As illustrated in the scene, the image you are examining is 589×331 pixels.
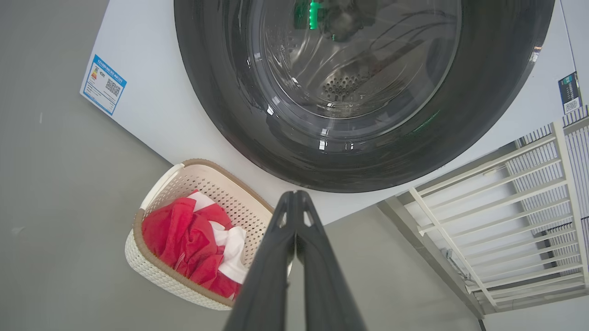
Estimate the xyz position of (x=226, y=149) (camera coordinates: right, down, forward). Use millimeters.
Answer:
(-139, -21, 471)

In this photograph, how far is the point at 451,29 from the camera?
0.286 metres

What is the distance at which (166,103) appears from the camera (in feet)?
1.418

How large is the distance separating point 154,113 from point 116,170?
0.144 meters

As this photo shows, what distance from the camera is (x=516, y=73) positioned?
26.9 cm

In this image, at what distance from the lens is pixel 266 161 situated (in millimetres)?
420

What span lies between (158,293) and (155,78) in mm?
391

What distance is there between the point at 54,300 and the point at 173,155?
0.308 metres

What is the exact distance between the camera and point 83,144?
43.8 cm

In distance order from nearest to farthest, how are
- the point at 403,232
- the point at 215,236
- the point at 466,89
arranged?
the point at 466,89 < the point at 215,236 < the point at 403,232

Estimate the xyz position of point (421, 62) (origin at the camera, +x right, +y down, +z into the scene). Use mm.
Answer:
(187, -141, 324)

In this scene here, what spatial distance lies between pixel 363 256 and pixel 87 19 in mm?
1254

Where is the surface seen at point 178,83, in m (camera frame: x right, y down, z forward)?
(-0.206, -0.136, 0.402)

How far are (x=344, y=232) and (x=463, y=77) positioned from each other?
2.659 feet

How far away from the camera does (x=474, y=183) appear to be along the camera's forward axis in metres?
1.329

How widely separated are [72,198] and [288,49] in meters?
0.457

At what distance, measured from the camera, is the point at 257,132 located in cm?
39.0

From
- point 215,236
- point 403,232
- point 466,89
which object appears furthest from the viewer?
point 403,232

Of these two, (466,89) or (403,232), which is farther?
(403,232)

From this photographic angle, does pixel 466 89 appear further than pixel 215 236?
No

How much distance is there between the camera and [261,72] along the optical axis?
38.0cm

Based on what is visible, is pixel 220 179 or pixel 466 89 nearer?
pixel 466 89

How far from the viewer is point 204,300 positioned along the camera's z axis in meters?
0.356
